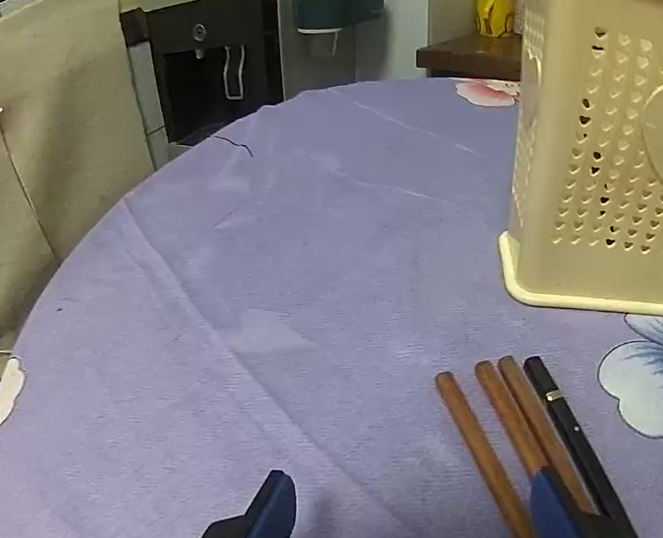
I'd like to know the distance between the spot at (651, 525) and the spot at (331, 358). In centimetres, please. 14.5 cm.
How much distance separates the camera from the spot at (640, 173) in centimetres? 15.5 cm.
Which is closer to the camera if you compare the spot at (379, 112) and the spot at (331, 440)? The spot at (331, 440).
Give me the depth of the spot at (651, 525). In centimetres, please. 11.2 cm.
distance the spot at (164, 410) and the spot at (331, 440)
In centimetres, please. 7.5 cm.
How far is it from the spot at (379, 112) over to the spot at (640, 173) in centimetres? 30.9 cm.
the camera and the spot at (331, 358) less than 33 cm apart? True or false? True.
